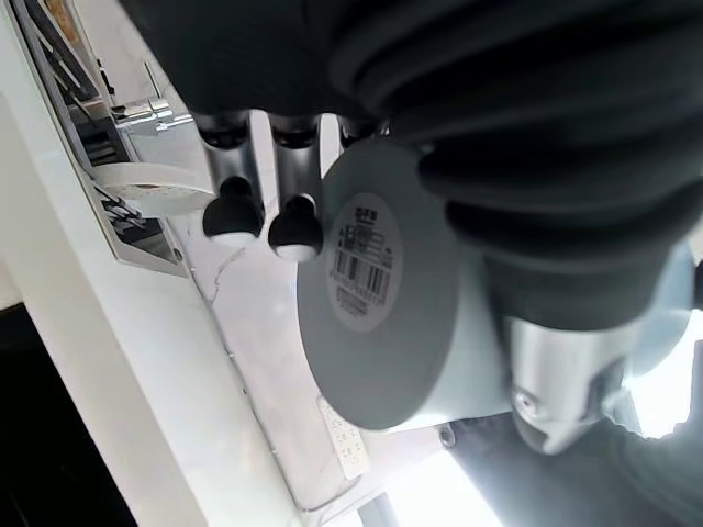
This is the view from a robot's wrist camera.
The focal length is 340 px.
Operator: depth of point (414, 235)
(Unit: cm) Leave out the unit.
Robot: 8.8
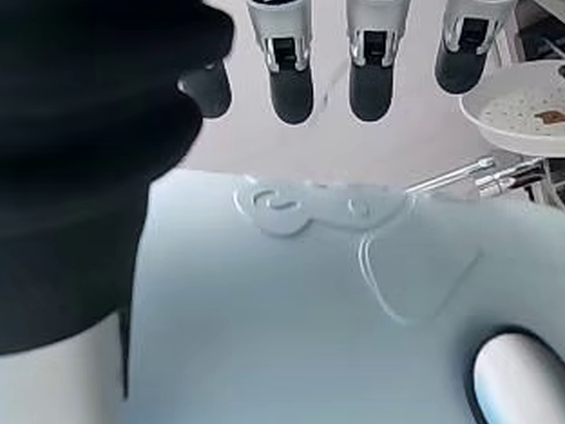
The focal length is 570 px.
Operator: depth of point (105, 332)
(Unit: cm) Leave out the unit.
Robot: 7.7
